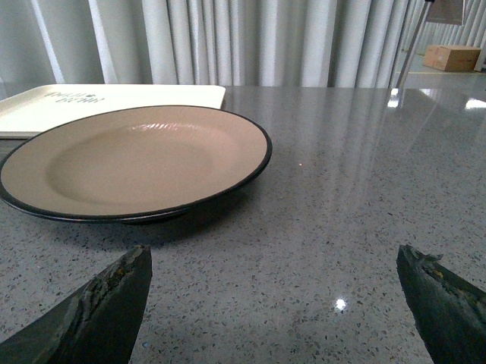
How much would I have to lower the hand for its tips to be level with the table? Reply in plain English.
The drop is 0.083 m.
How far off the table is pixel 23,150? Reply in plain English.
Its height is 0.048 m.
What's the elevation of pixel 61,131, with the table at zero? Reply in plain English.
Its height is 0.047 m.
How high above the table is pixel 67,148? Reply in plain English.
Its height is 0.037 m.
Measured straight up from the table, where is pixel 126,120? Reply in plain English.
Its height is 0.043 m.
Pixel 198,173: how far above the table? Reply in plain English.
Its height is 0.020 m.
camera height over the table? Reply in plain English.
It's 0.153 m up.
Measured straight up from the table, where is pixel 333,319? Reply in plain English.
It's 0.000 m up.
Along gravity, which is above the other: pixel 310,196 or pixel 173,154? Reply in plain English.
Pixel 173,154 is higher.
